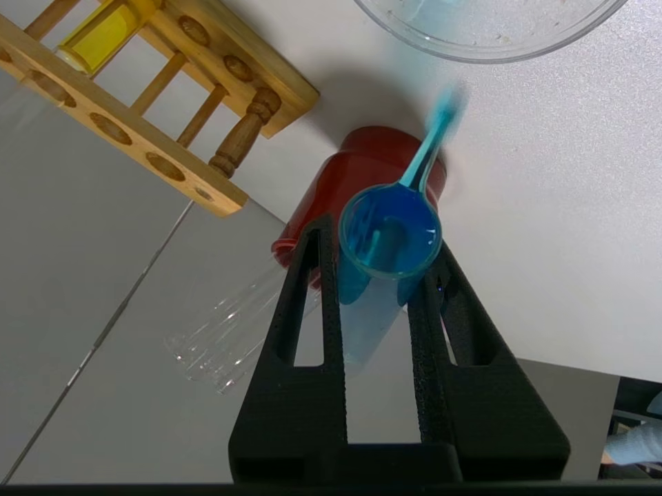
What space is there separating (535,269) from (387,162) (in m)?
0.155

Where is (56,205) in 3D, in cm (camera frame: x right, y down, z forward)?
(-23.2, -3.6, 37.4)

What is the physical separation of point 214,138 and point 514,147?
0.249m

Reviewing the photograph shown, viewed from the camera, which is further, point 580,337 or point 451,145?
point 580,337

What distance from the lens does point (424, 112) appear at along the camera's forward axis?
235mm

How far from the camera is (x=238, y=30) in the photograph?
234mm

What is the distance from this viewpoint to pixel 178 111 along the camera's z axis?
366 millimetres

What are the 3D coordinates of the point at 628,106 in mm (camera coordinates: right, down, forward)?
(120, -57, 177)

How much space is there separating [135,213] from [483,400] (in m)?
0.395

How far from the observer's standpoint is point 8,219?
356mm

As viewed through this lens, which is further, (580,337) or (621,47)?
(580,337)

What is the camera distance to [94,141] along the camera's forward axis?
0.392 metres

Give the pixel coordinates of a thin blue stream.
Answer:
[430,149]

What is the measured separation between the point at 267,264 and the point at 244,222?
0.166ft

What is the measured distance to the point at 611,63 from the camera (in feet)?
0.542

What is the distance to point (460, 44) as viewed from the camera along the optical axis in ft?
0.471

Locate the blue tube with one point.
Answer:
(390,231)

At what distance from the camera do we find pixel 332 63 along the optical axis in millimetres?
233

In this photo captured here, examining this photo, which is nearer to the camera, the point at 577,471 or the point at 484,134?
the point at 484,134
